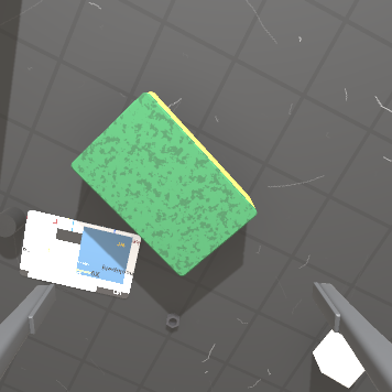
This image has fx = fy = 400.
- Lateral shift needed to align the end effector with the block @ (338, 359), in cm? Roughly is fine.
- 11 cm to the right
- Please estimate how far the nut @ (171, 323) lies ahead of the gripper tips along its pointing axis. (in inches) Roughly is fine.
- ~5 in
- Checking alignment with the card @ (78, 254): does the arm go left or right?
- left
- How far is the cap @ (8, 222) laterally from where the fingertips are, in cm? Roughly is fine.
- 12 cm to the left
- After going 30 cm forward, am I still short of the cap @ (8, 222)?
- no
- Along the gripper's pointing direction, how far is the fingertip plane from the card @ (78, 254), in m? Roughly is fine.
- ~0.14 m
